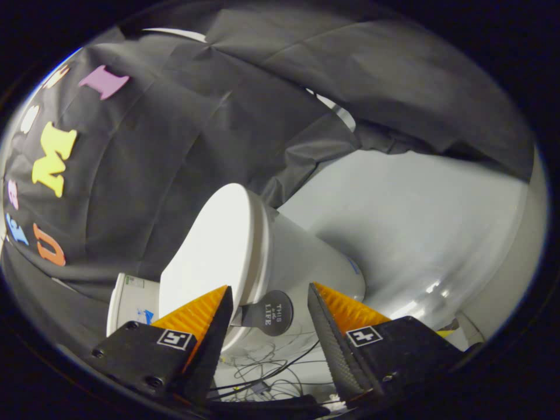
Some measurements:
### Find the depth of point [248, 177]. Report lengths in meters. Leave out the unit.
0.974

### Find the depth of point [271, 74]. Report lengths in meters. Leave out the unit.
0.596

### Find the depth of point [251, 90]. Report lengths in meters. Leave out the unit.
0.653

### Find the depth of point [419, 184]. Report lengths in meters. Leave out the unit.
0.485

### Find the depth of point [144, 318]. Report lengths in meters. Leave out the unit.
0.331

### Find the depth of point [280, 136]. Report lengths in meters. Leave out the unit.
0.859

